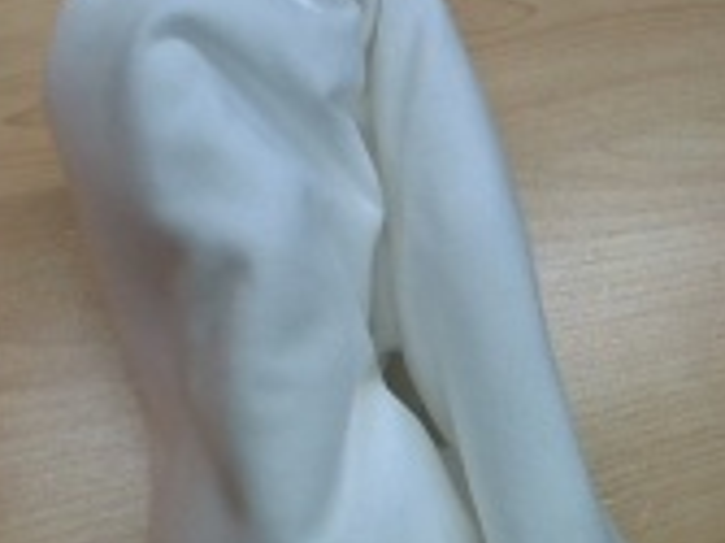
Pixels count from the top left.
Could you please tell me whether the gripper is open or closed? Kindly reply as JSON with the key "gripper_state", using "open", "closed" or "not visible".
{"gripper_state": "not visible"}

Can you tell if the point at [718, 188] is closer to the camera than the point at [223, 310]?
Nope.

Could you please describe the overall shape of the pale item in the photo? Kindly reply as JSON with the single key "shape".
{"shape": "irregular, long and crumpled"}

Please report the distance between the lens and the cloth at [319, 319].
Roughly 152 mm.

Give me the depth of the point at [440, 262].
Roughly 166 mm.

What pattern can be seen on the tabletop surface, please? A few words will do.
Light brown wood grain

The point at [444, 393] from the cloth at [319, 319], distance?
Roughly 28 mm.

